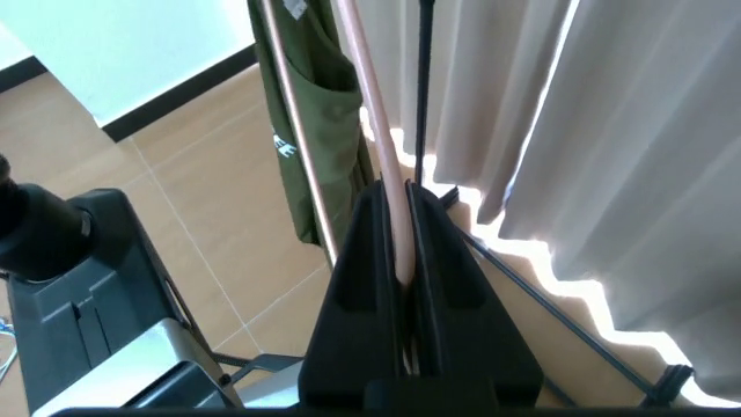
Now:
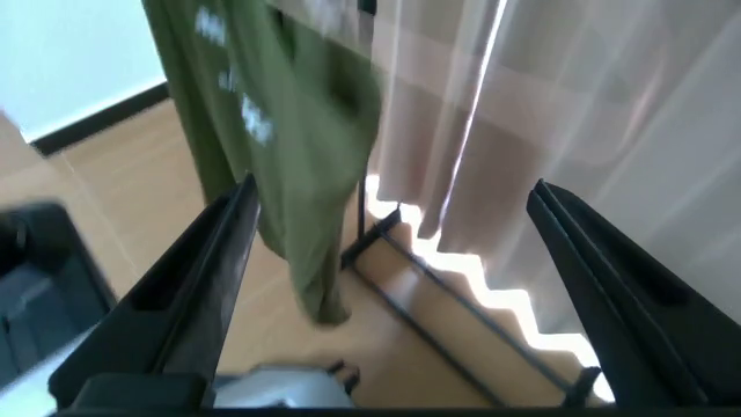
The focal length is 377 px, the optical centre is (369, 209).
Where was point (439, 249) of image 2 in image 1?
[501, 235]
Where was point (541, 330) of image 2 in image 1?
[618, 326]
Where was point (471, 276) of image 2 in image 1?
[536, 261]
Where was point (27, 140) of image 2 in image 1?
[99, 125]
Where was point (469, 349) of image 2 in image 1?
[534, 340]
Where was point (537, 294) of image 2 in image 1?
[613, 287]
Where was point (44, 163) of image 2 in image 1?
[114, 148]
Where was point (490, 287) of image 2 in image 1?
[558, 277]
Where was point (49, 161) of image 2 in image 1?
[118, 145]
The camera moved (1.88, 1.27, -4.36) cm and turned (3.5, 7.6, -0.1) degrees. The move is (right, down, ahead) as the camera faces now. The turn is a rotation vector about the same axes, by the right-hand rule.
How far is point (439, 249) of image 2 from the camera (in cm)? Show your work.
Same point in image 1: (501, 235)
Lens distortion: small
Corrected for the turn = (501, 235) rotated by (-3.5, -7.6, 0.1) degrees = (448, 257)
Shift in x = 448 - 439 = 9 px, too small to triangulate
Depth by eye ~ 122.1 cm
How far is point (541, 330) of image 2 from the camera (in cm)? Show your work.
Same point in image 1: (618, 326)
Lens distortion: small
Corrected for the turn = (618, 326) rotated by (-3.5, -7.6, 0.1) degrees = (555, 342)
Shift in x = 555 - 541 = 14 px
Pixels from centre = 555 - 369 = 186 px
Depth = (focal length * move right - pixels from centre * move ahead) / shift = (377 * 1.88 - 186 * (-4.36)) / 14 = (708.76 - (-810.96)) / 14 = 1519.72 / 14 = 108.6 cm
